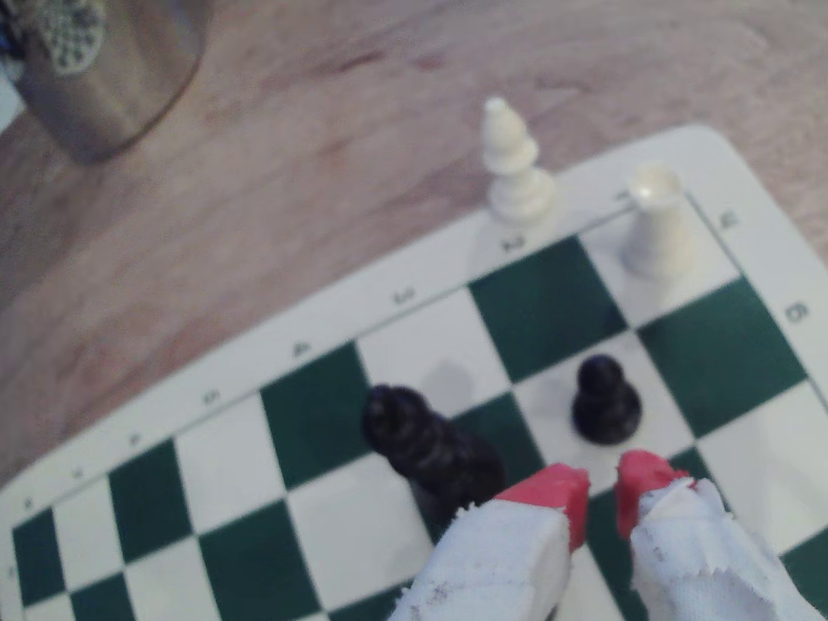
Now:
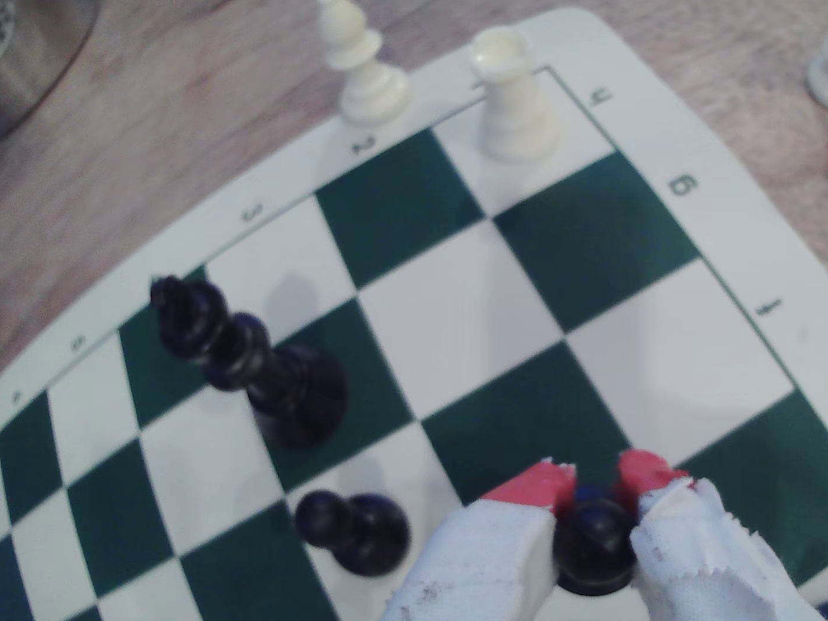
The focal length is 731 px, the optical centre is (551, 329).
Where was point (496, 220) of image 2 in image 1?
[638, 332]
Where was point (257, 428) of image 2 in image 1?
[415, 503]
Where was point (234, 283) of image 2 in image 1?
[386, 362]
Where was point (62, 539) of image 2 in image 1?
[190, 585]
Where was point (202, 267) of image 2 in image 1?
[352, 343]
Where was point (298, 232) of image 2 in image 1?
[453, 322]
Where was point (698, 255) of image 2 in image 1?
[806, 376]
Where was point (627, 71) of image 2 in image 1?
[752, 198]
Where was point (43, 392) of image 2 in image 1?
[169, 440]
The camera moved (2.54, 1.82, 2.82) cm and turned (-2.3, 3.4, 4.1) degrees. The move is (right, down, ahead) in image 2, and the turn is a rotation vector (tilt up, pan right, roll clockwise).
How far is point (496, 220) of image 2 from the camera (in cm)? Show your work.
Same point in image 1: (638, 332)
Lens distortion: small
With the camera's turn undone = (638, 332) rotated by (2.3, -3.4, -4.1) degrees = (593, 298)
Disparity in x = 593 - 496 = 97 px
Pixels from centre = 593 - 551 = 42 px
Depth = (focal length × move right - pixels from centre × move ahead) / disparity = (731 × 2.54 - 42 × 2.82) / 97 = (1856.74 - 118.44) / 97 = 1738.3 / 97 = 17.9 cm
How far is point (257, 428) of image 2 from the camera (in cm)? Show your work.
Same point in image 1: (415, 503)
Lens distortion: too large to triangulate
Depth ≈ 16.0 cm
